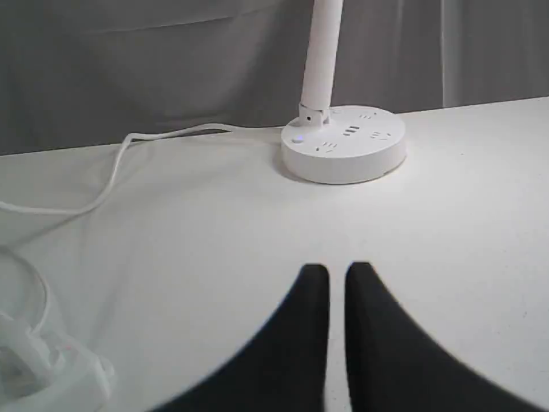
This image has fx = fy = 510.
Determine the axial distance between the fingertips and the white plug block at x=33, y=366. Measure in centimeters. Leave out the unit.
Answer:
14.4
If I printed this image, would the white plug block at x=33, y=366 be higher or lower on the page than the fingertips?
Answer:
lower
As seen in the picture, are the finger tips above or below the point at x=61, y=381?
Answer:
above
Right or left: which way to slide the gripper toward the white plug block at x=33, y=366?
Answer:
left
